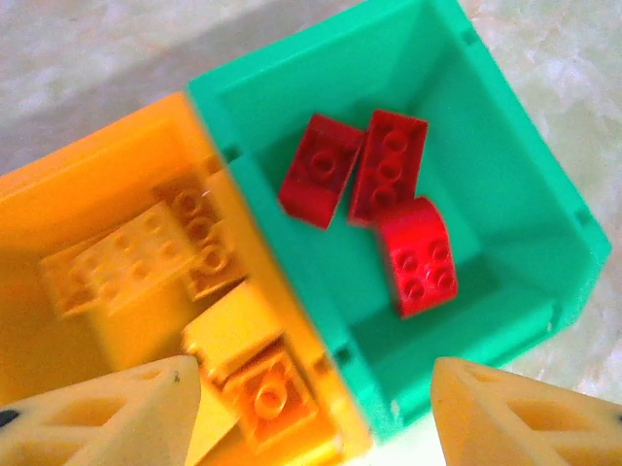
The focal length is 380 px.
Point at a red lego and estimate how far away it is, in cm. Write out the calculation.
Location: (323, 165)
Endpoints: (300, 218), (340, 122)
Apparent size = sqrt((340 - 300)^2 + (218 - 122)^2) = 104 px
Physical size: about 5.8 cm
Depth = focal length * physical size / apparent size = 380 * 5.8 / 104 = 21.2 cm
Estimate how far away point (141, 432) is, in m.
0.066
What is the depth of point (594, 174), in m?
0.239
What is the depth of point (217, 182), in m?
0.149
